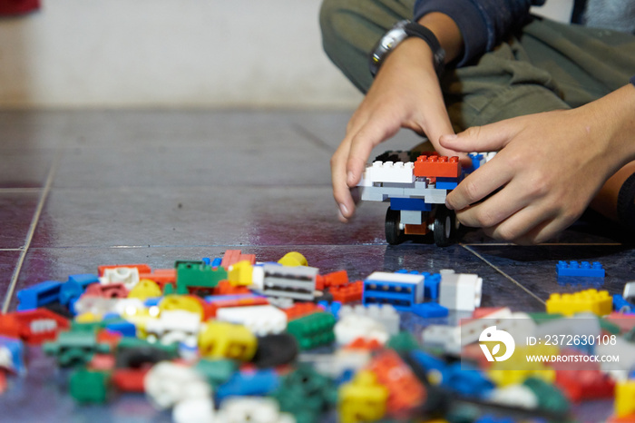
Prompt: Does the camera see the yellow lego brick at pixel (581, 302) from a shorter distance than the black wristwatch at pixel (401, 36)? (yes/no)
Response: Yes

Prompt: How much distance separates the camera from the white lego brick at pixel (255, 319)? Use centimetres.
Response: 54.5 centimetres

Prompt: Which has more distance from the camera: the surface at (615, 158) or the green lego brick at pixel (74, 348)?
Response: The surface at (615, 158)

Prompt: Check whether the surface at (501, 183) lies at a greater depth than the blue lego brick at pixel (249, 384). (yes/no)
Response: Yes

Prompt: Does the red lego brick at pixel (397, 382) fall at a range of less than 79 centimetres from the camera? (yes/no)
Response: Yes

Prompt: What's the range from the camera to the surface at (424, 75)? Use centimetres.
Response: 76.3 centimetres

